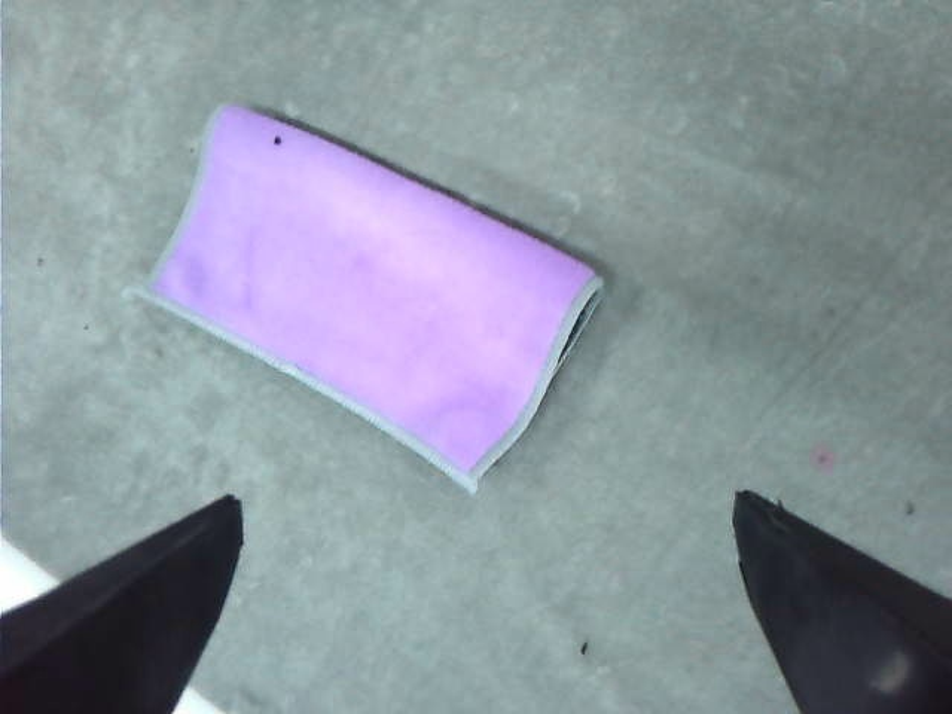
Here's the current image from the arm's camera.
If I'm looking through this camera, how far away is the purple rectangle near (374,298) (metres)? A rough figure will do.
about 0.35 metres
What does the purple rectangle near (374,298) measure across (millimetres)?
about 123 millimetres
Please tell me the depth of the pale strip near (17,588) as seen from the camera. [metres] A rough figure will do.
about 0.39 metres
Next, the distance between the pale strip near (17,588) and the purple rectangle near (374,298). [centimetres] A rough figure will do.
about 27 centimetres
